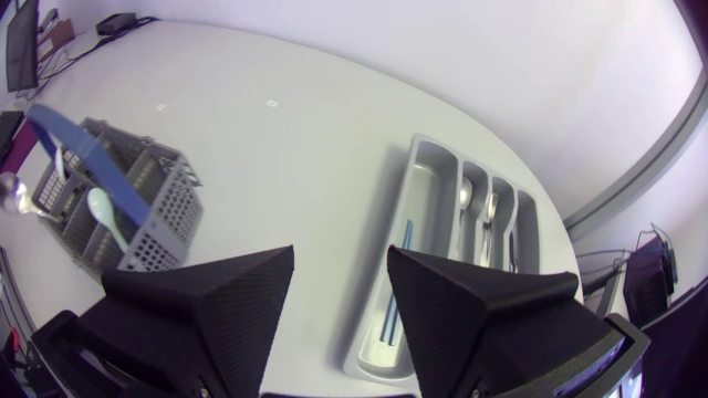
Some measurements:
Does the surface at x=202, y=174 or the surface at x=430, y=367 sit farther from the camera?
(1) the surface at x=202, y=174 (2) the surface at x=430, y=367
1
distance from camera to the surface at x=199, y=192?
(1) 12.4 inches (2) 19.4 inches
1
Distance of the surface at x=552, y=175 relative to the surface at x=490, y=322?
(1) 33.9 inches (2) 13.1 inches (3) 21.1 inches (4) 8.2 inches
1
From the camera's point of view, which is nearer: the surface at x=426, y=322 or the surface at x=552, y=175?
(1) the surface at x=552, y=175 (2) the surface at x=426, y=322
2
Work out which of the surface at x=273, y=85 and the surface at x=490, y=322 is closer to the camera.
(1) the surface at x=273, y=85 (2) the surface at x=490, y=322
2
